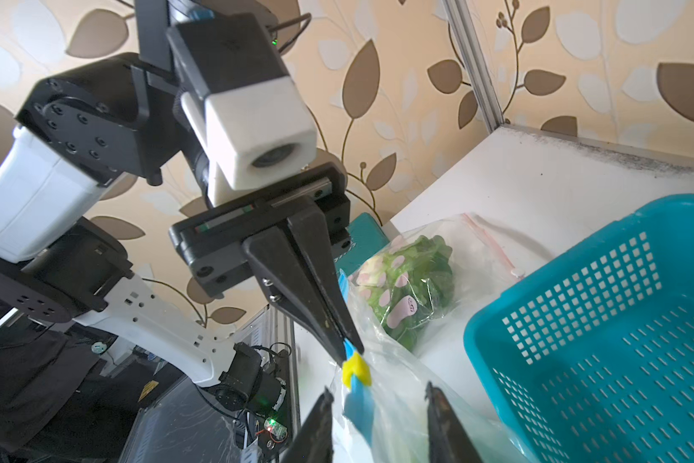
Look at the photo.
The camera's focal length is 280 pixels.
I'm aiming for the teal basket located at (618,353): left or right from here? right
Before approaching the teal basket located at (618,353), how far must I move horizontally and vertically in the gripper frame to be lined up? 266 millimetres right, 148 millimetres down
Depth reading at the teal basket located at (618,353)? 310 millimetres
